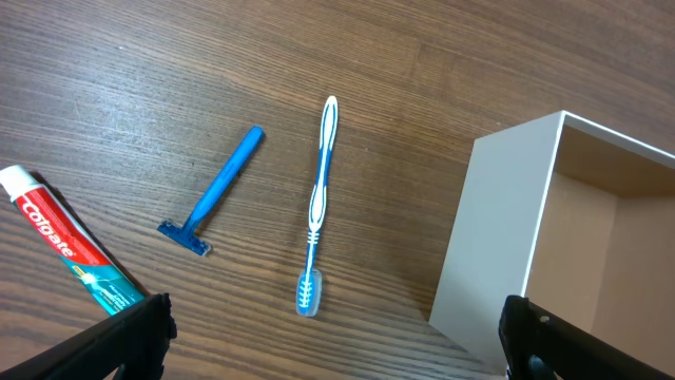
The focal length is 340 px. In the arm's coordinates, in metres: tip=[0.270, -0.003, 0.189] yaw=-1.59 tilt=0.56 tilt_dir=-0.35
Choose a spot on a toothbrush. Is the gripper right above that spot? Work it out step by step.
Toothbrush: pixel (308, 291)
Where the gripper would land: (289, 247)
Offset right in the picture ≈ 0.014 m
Offset up in the picture ≈ -0.034 m
Picture right, in the arm's axes = (cos(yaw), sin(yaw)) = (cos(-1.59), sin(-1.59)) = (-0.019, -1.000)
Picture up, in the arm's axes = (-sin(yaw), cos(yaw)) = (1.000, -0.019)
Move = offset right · picture right + offset up · picture up = 0.014 · (-0.019, -1.000) + (-0.034) · (1.000, -0.019) = (-0.034, -0.013) m
Target = tip + move = (0.270, -0.003) + (-0.034, -0.013) = (0.236, -0.016) m
Length of the move = √((-0.034)² + (-0.013)²) = 0.036 m
Lined up (within 0.02 m)? 0.036 ≥ 0.02, so no
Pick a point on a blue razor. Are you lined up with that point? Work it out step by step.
Blue razor: pixel (181, 233)
Where the gripper would land: (289, 247)
Offset right in the picture ≈ -0.084 m
Offset up in the picture ≈ 0.011 m
Picture right, in the arm's axes = (cos(yaw), sin(yaw)) = (cos(-1.59), sin(-1.59)) = (-0.019, -1.000)
Picture up, in the arm's axes = (-sin(yaw), cos(yaw)) = (1.000, -0.019)
Move = offset right · picture right + offset up · picture up = -0.084 · (-0.019, -1.000) + 0.011 · (1.000, -0.019) = (0.013, 0.084) m
Target = tip + move = (0.270, -0.003) + (0.013, 0.084) = (0.283, 0.081) m
Length of the move = √(0.013² + 0.084²) = 0.085 m
Lined up (within 0.02 m)? 0.085 ≥ 0.02, so no
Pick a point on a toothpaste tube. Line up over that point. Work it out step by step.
Toothpaste tube: pixel (111, 288)
Where the gripper would land: (289, 247)
Offset right in the picture ≈ -0.131 m
Offset up in the picture ≈ -0.029 m
Picture right, in the arm's axes = (cos(yaw), sin(yaw)) = (cos(-1.59), sin(-1.59)) = (-0.019, -1.000)
Picture up, in the arm's axes = (-sin(yaw), cos(yaw)) = (1.000, -0.019)
Move = offset right · picture right + offset up · picture up = -0.131 · (-0.019, -1.000) + (-0.029) · (1.000, -0.019) = (-0.027, 0.132) m
Target = tip + move = (0.270, -0.003) + (-0.027, 0.132) = (0.243, 0.129) m
Length of the move = √((-0.027)² + 0.132²) = 0.135 m
Lined up before the move (within 0.02 m)? 0.135 ≥ 0.02, so no
